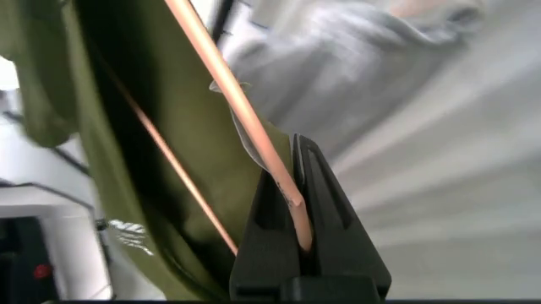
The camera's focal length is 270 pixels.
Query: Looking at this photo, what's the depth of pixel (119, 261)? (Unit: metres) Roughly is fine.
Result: 0.93 metres
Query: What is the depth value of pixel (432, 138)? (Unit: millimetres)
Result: 922 millimetres
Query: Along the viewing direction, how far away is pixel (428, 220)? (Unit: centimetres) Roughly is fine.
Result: 97 centimetres
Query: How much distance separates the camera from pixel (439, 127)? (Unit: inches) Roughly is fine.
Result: 35 inches
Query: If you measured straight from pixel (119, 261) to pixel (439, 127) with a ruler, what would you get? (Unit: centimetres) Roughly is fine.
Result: 118 centimetres
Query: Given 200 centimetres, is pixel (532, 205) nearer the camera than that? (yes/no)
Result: Yes
